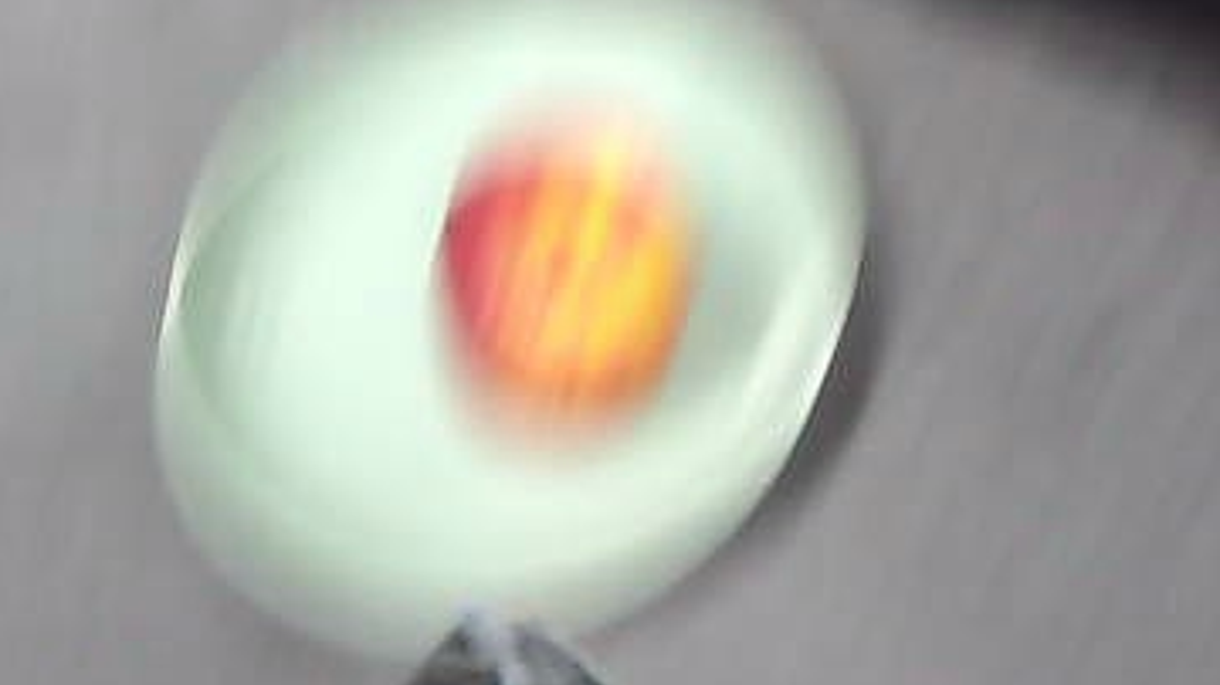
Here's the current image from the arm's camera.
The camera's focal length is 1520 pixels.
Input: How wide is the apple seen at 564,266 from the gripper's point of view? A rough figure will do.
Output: 7 centimeters.
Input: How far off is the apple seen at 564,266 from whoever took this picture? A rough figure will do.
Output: 38 centimeters.
